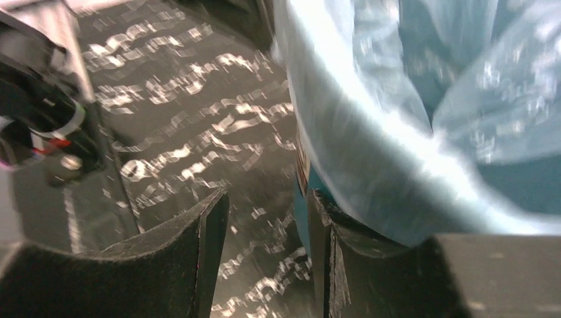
camera to the spot at pixel (x=99, y=56) distance pls
(Unit: m)

0.476

camera to the spot at pixel (x=341, y=292) distance pls
(Unit: m)

0.072

camera to the spot at pixel (x=141, y=165) distance pls
(Unit: m)

0.380

camera to the spot at pixel (x=16, y=170) distance pls
(Unit: m)

0.377

camera to the spot at pixel (x=38, y=265) distance pls
(Unit: m)

0.036

camera to the spot at pixel (x=111, y=264) distance pls
(Unit: m)

0.045

How far does the camera sit from the spot at pixel (x=172, y=50) in m?

0.482

Estimate, in the real 3D scene, the distance from the spot at pixel (x=141, y=165) to the spot at pixel (x=16, y=170). (Unit: m)

0.166

